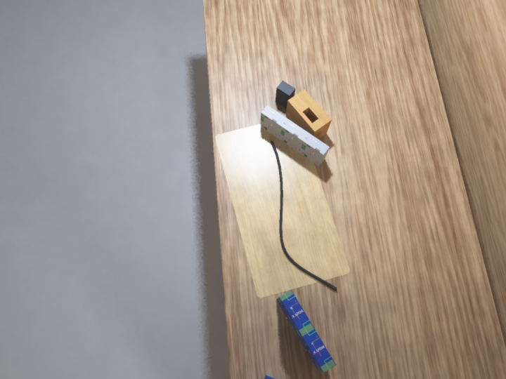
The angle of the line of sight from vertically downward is 17 degrees.
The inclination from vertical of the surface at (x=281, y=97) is 0 degrees.
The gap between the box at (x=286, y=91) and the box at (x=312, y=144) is 53 mm.
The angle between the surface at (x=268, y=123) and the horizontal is 90 degrees.
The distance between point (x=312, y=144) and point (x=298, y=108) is 98 mm.
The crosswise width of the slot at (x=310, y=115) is 20 mm.
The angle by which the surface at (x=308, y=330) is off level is 0 degrees.
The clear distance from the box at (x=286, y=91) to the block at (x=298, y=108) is 9 mm.
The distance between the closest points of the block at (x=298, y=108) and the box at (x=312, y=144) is 11 mm.
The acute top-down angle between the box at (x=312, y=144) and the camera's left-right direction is 37 degrees.
